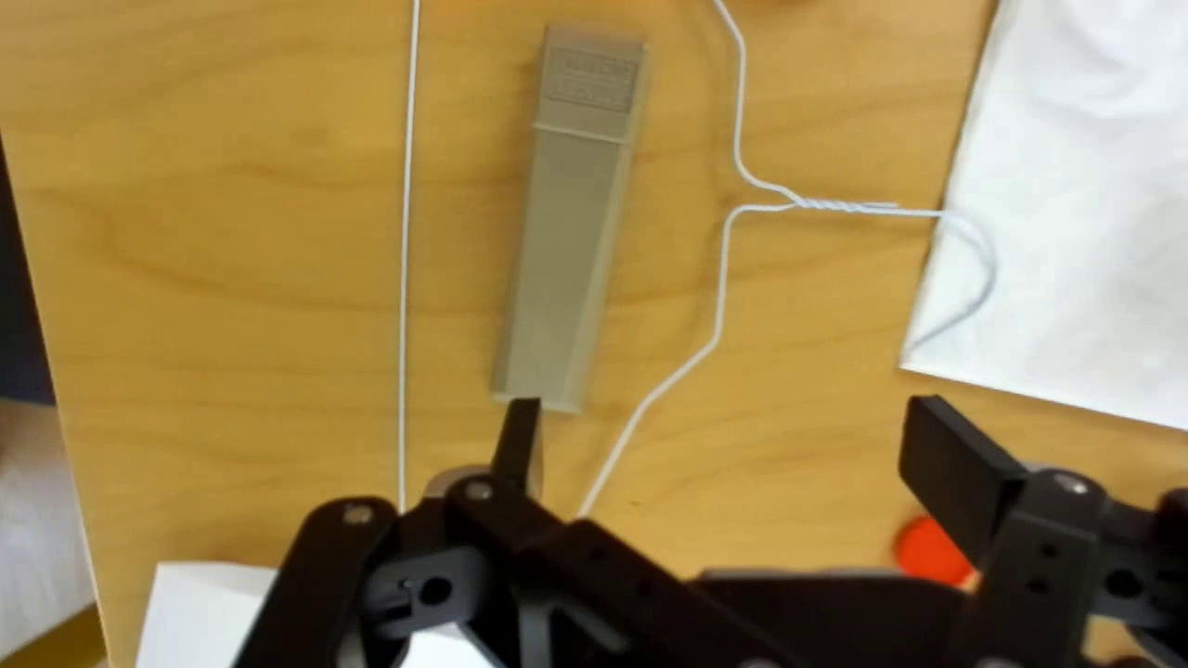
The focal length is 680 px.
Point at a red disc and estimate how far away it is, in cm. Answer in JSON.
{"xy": [931, 552], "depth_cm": 27.9}
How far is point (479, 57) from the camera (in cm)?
25.4
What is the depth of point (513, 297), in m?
0.255
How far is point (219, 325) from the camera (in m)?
0.266
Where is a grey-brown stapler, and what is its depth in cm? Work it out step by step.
Position in the image: (575, 223)
Edges: (523, 214), (615, 227)
Size in the image = √((615 - 523)² + (227 - 214)²) = 93 px
Physical size ≈ 3.4 cm
Depth = focal length · physical size / size in the image = 680 · 3.4 / 93 = 24.9 cm
